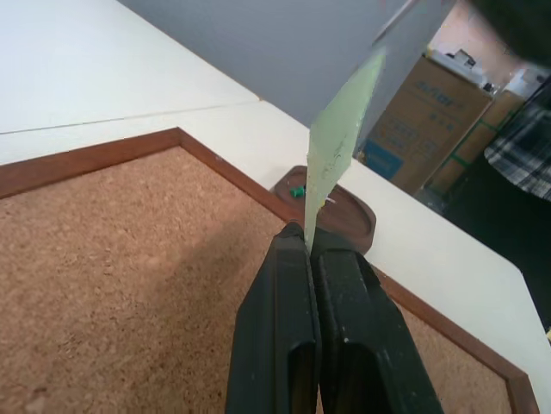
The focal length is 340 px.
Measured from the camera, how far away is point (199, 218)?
190 mm

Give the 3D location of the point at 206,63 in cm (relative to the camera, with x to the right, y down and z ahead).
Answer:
(-10.5, -22.1, 50.1)

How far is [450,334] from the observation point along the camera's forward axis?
213 millimetres

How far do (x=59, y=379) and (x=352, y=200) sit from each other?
26.1 cm

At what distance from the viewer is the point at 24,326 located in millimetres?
106

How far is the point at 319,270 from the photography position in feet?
0.23

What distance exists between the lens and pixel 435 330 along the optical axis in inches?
8.33

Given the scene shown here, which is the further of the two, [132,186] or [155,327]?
[132,186]

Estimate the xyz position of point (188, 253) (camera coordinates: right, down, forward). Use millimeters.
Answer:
(-43, 20, 165)

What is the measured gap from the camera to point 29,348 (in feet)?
0.34

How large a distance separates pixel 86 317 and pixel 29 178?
7.7 cm

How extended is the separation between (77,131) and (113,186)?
0.08m

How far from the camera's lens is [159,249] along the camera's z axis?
0.518 ft

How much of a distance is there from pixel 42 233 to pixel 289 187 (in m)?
0.18

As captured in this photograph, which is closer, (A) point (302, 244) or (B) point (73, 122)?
(A) point (302, 244)

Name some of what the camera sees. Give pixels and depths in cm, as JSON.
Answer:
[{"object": "green pin", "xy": [297, 192], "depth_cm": 27.1}, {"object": "small dark brown tray", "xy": [353, 219], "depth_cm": 28.9}, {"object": "green note", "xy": [341, 147], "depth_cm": 8.8}]

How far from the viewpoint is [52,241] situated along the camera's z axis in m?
0.13

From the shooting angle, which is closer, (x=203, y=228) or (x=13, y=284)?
(x=13, y=284)
